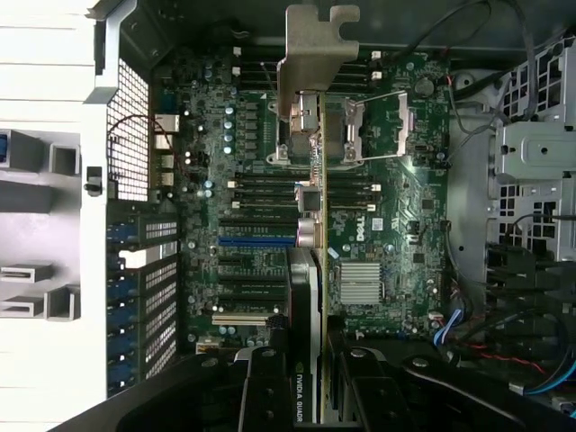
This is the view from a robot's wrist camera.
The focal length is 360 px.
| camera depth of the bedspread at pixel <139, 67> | No bedspread in this image |
| can see the motherboard | True |
